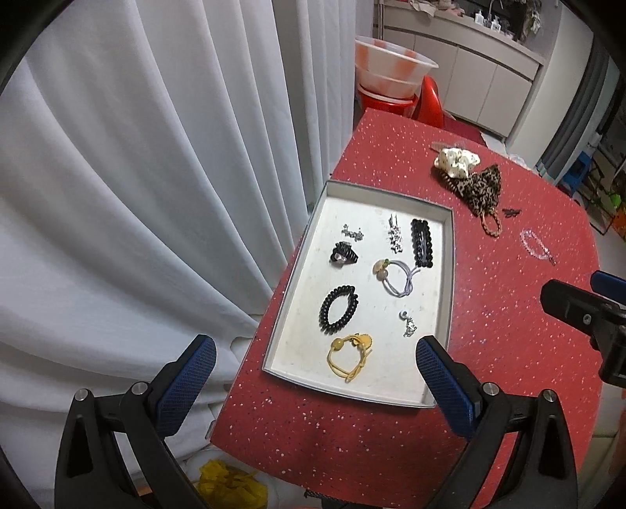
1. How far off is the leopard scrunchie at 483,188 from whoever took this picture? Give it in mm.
Maybe 340 mm.
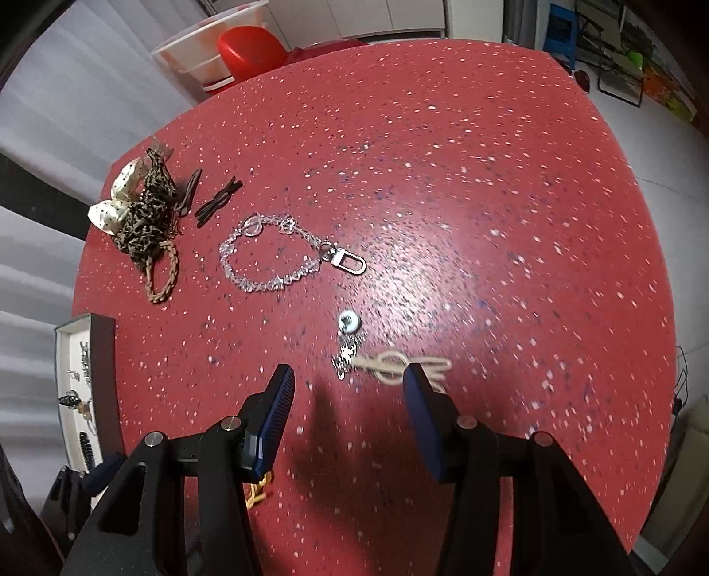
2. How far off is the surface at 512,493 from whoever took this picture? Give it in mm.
Maybe 111 mm.
